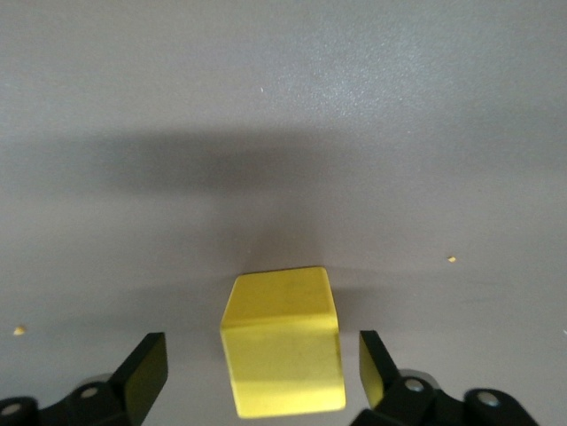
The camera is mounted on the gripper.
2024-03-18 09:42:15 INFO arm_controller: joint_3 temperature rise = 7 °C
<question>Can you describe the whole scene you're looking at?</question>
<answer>A yellow block sits on a plain grey surface, between the two dark fingers of a gripper. Soft shadows fall across the surface behind it. A couple of tiny yellowish specks lie off to the left and right.</answer>
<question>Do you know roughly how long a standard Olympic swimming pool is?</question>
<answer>An Olympic swimming pool is 50 metres long.</answer>
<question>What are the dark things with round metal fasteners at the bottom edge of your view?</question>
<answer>They are the two fingers of my gripper.</answer>
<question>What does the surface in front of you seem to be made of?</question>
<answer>Smooth grey metal or painted board</answer>
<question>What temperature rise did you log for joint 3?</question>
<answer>7 °C</answer>
